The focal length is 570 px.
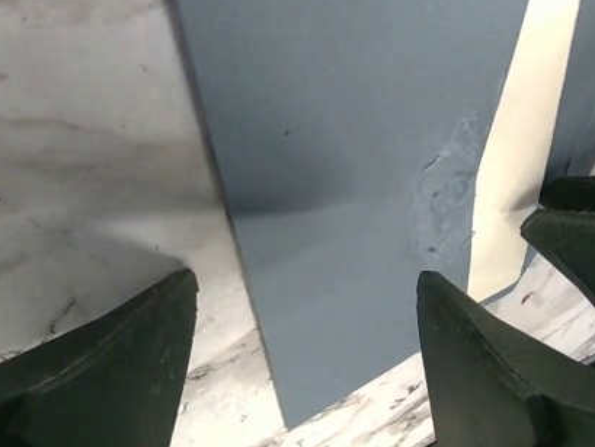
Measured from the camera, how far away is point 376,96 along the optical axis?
0.476 ft

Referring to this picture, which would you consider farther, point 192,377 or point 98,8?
point 192,377

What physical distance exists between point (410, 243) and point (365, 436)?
15.1 centimetres

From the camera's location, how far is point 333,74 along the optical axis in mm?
133

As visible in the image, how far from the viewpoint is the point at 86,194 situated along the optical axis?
120 millimetres

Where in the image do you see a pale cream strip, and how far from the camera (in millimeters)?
(534,88), 181 millimeters

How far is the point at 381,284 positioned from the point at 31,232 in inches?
4.96

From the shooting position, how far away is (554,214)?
7.78 inches

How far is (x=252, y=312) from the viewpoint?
178 millimetres

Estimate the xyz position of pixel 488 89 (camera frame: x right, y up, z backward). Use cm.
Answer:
(5.7, 4.0, -16.8)

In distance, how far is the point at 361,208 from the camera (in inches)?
6.79

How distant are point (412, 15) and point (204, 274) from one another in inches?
3.35

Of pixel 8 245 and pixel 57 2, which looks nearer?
pixel 57 2

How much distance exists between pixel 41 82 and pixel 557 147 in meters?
0.18

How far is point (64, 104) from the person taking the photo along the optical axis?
0.10 m

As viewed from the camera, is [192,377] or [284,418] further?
[284,418]

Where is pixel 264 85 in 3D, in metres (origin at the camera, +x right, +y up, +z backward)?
(-0.007, 0.030, -0.125)

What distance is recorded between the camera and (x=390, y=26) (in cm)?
13.2
